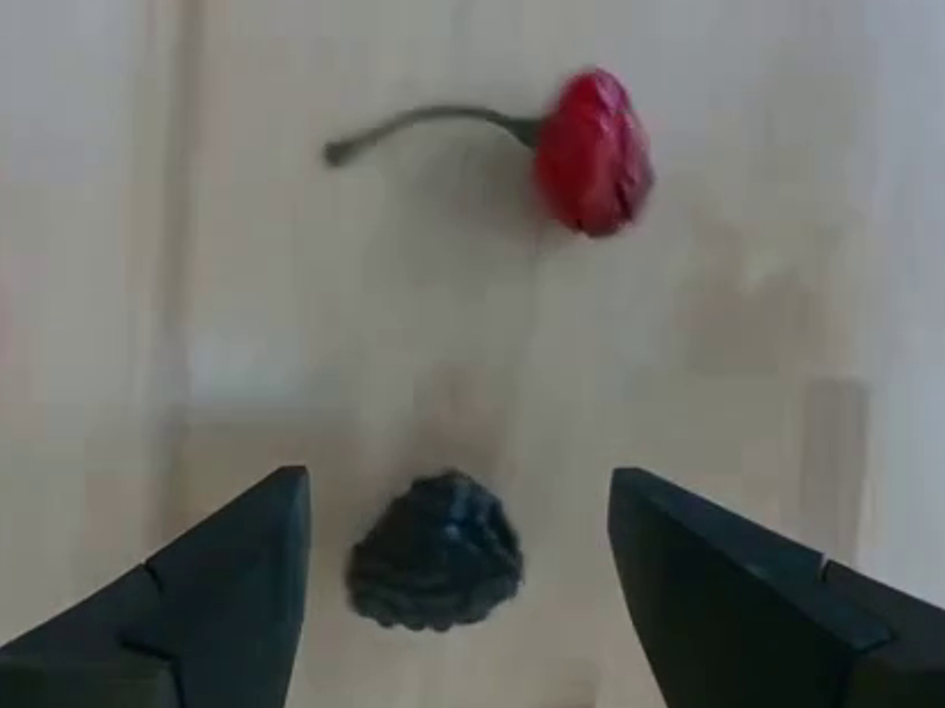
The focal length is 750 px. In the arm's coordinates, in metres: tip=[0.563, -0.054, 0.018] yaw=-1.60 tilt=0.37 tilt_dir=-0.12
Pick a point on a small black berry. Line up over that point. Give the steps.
Small black berry: pixel (432, 551)
Spot straight below the gripper: (480, 502)
Offset right in the picture: about -0.007 m
Offset up in the picture: about -0.006 m
Picture right, in the arm's axes = (cos(yaw), sin(yaw)) = (cos(-1.60), sin(-1.60)) = (-0.029, -1.000)
Picture up, in the arm's axes = (-sin(yaw), cos(yaw)) = (1.000, -0.029)
Move = offset right * picture right + offset up * picture up = -0.007 * (-0.029, -1.000) + (-0.006) * (1.000, -0.029) = (-0.006, 0.007) m
New position = tip + move = (0.563, -0.054) + (-0.006, 0.007) = (0.557, -0.047) m
Distance to move = sqrt((-0.006)^2 + 0.007^2) = 0.009 m
Lined up before moving (within 0.02 m)? 0.009 < 0.02, so yes
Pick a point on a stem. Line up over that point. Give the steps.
Stem: pixel (459, 115)
Spot straight below the gripper: (480, 502)
Offset right in the picture: about -0.002 m
Offset up in the picture: about 0.062 m
Picture right, in the arm's axes = (cos(yaw), sin(yaw)) = (cos(-1.60), sin(-1.60)) = (-0.029, -1.000)
Picture up, in the arm's axes = (-sin(yaw), cos(yaw)) = (1.000, -0.029)
Move = offset right * picture right + offset up * picture up = -0.002 * (-0.029, -1.000) + 0.062 * (1.000, -0.029) = (0.062, 0.000) m
New position = tip + move = (0.563, -0.054) + (0.062, 0.000) = (0.625, -0.054) m
Distance to move = sqrt(0.062^2 + 0.000^2) = 0.062 m
Lined up before moving (within 0.02 m)? 0.062 >= 0.02, so no
